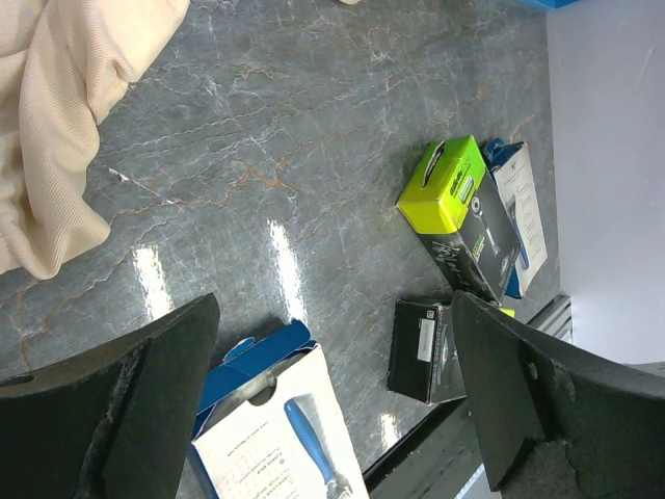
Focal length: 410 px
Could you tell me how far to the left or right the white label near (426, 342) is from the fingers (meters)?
Right 0.088 meters

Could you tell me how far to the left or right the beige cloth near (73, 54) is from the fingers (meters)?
Left 0.129 meters

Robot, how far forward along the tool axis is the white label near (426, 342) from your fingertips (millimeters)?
104 millimeters

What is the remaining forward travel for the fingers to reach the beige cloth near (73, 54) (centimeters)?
12.0 centimeters

